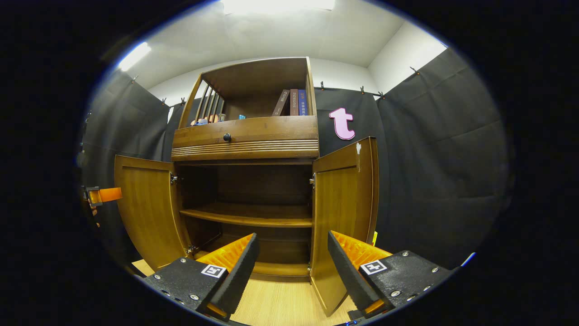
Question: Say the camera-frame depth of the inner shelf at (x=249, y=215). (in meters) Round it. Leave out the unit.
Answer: 0.50

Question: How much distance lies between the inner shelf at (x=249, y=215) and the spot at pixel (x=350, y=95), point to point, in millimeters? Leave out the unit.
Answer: 1249

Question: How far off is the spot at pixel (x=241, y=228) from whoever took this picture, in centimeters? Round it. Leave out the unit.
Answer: 76

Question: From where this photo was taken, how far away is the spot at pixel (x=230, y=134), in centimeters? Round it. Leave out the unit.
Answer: 37

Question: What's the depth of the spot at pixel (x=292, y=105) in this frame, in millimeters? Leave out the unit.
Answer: 636

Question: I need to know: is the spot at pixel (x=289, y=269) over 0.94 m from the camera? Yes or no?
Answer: No

